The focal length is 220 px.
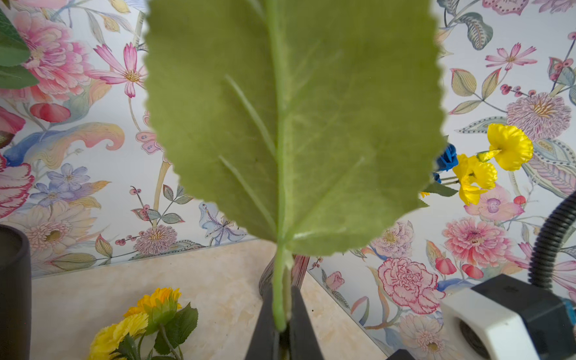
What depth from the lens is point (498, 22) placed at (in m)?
0.529

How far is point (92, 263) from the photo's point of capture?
17.55 inches

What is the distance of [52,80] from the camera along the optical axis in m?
0.296

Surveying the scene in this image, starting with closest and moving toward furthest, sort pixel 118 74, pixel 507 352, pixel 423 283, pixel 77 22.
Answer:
pixel 507 352, pixel 77 22, pixel 118 74, pixel 423 283

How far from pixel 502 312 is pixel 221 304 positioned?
0.486 meters

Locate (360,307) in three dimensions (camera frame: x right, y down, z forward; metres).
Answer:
(0.226, 0.372, 0.693)

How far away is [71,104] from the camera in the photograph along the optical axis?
32.0cm

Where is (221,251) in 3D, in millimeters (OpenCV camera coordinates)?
(-192, 192, 630)

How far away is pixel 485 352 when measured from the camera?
0.384ft

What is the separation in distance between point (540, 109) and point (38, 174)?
95.4cm

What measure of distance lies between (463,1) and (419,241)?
0.607 meters

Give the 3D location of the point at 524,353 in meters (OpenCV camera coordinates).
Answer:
(0.110, 0.076, 0.106)

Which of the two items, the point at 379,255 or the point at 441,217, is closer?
the point at 441,217

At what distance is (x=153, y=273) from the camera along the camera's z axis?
0.473 m

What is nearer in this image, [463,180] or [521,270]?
[463,180]

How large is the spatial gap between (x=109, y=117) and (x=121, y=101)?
0.032 m

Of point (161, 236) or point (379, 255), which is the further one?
point (379, 255)

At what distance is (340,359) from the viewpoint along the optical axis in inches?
19.46

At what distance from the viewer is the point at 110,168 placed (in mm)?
391

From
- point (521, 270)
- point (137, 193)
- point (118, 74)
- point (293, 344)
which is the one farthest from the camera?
point (521, 270)

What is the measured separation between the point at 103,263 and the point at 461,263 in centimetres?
82.3

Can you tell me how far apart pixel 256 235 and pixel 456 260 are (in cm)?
66.6

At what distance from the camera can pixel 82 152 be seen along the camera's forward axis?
354mm
